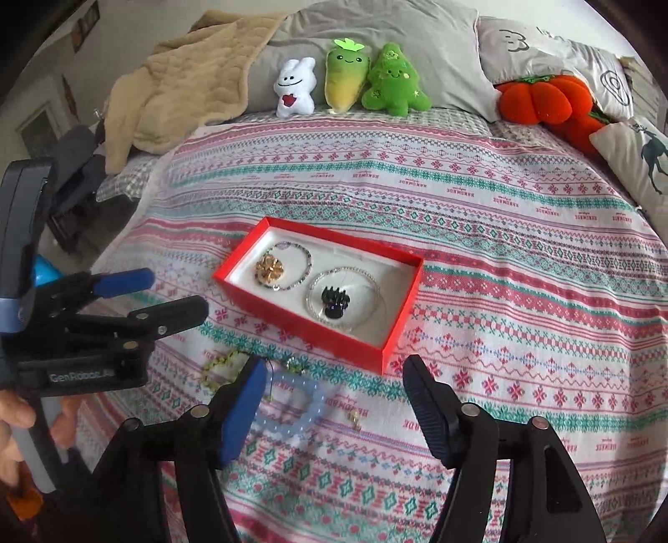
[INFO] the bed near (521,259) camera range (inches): 10
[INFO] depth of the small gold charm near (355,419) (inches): 8
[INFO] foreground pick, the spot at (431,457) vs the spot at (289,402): spot at (431,457)
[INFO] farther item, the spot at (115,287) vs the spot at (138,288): spot at (138,288)
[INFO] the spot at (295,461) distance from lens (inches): 7
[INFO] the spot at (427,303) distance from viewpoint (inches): 10
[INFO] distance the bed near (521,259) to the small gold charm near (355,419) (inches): 10
